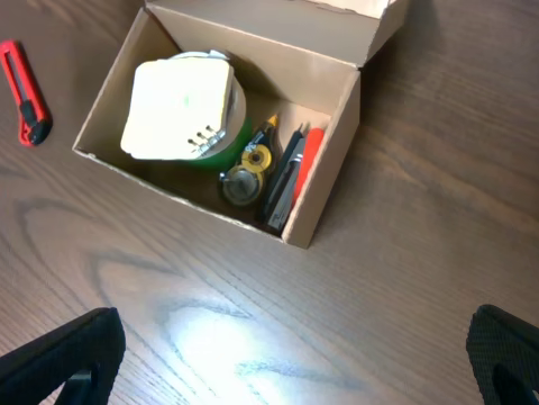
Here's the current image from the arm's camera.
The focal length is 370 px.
remaining fingertip advance to the red box cutter at pixel (35, 122) (centimeters): 33.4
the red box cutter at pixel (35, 122) lateral side relative to the gripper: left
